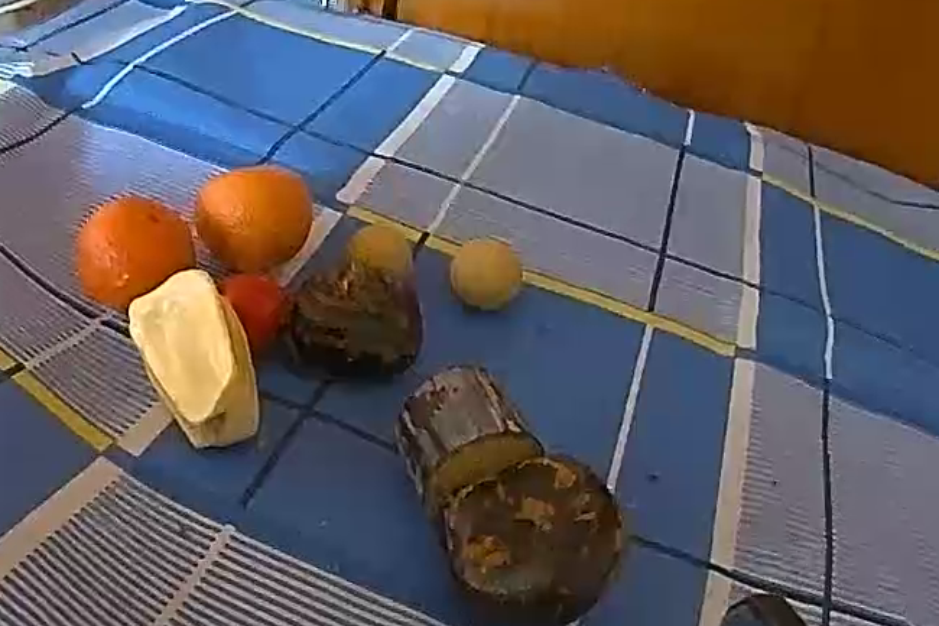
1. Does the width of the dark rotted chunk near 357,320 exceed 6 centimetres?
no
2. camera to the dark rotted chunk near 357,320 distance pls
It's about 28.2 centimetres away.
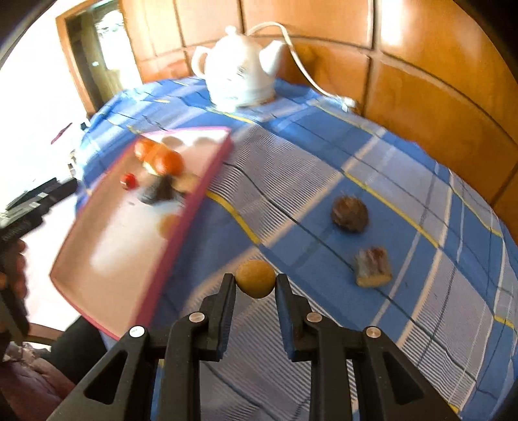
3. Does the width of the small brown round fruit near 254,275 exceed 5.4 centimetres?
no
4. camera to the pink-rimmed shallow tray distance pls
It's about 19.3 centimetres away.
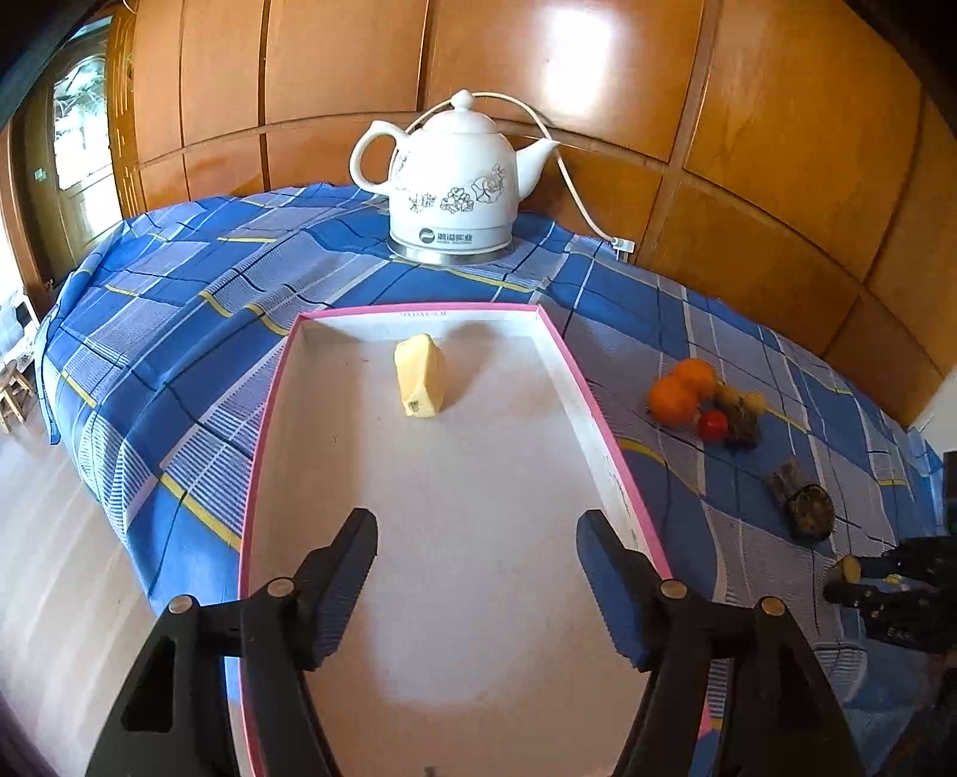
5. camera to the tray distance pls
It's about 13.8 centimetres away.
